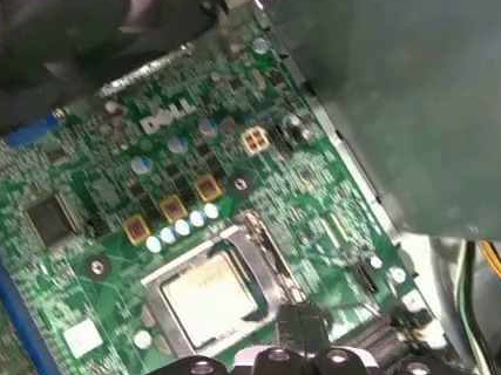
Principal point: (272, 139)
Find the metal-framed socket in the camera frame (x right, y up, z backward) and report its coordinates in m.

(-0.004, -0.059, -0.217)

